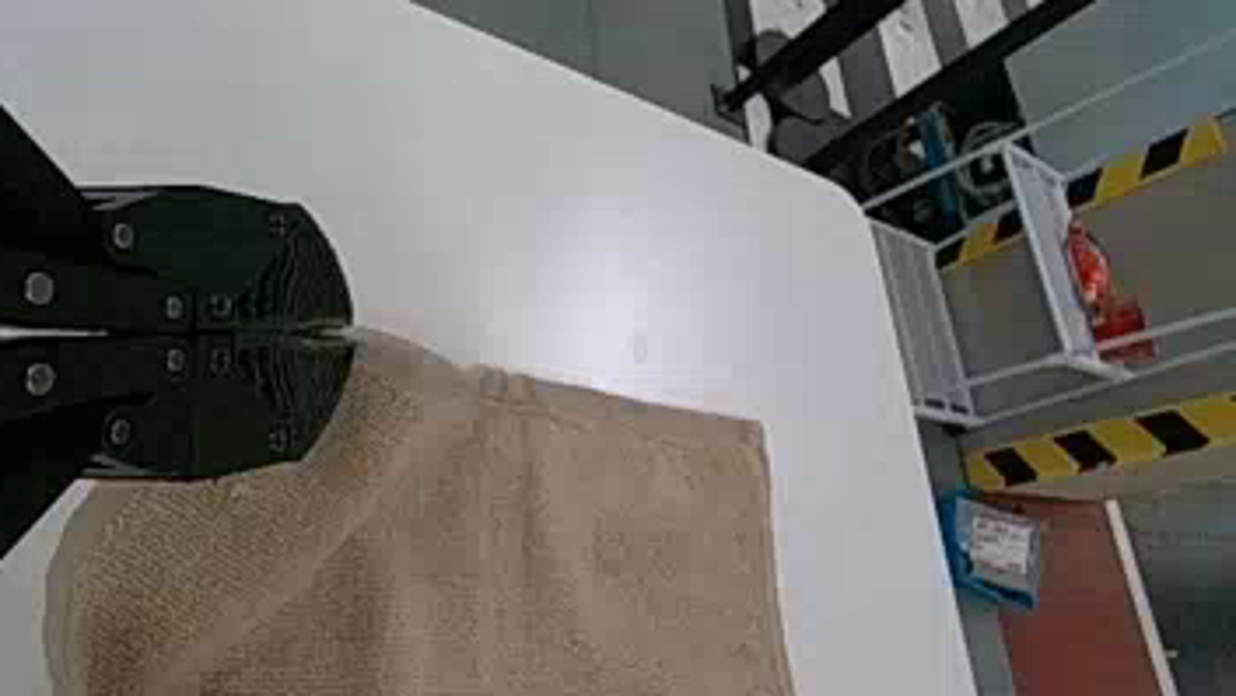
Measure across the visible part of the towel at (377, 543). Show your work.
Real span ≈ 29.9 cm
Opposite edges: (64, 543), (772, 543)
Span in pixels = 772 − 64 = 708 px
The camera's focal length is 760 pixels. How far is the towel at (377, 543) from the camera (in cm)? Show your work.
Depth = focal length × real span / span in pixels = 760 × 29.9 / 708 = 32.1 cm
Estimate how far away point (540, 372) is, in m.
0.35
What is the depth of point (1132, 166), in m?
1.85
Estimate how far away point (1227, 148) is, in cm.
169.5
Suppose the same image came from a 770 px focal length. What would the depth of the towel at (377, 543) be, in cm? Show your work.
Depth = focal length × real span / span in pixels = 770 × 29.9 / 708 = 32.5 cm
